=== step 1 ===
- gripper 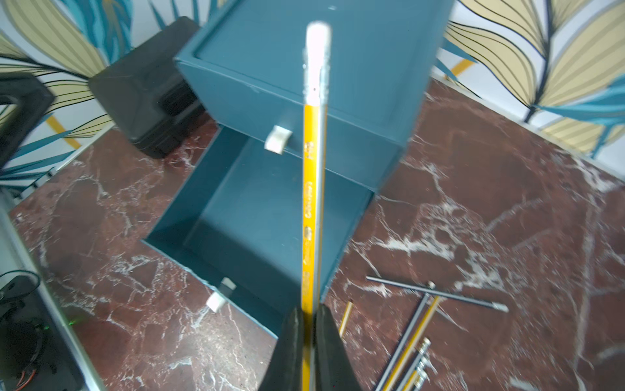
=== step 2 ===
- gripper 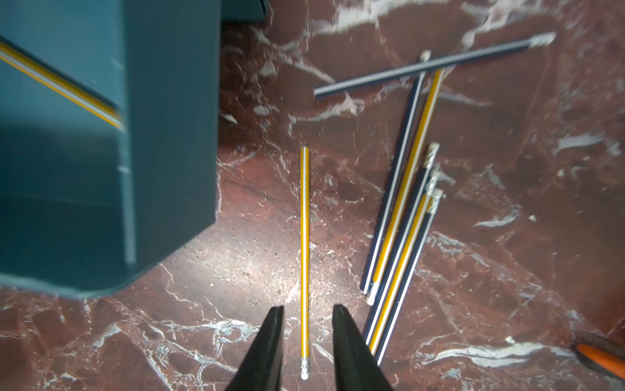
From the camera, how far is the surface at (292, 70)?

18.2 centimetres

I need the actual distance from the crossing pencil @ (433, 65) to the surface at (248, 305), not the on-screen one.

24.4 centimetres

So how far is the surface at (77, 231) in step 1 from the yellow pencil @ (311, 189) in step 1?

49.3 centimetres

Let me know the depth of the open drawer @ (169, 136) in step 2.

7.5 centimetres

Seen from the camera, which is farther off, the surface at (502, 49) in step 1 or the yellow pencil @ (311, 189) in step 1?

The surface at (502, 49) in step 1

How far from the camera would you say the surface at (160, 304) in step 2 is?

20.0 centimetres

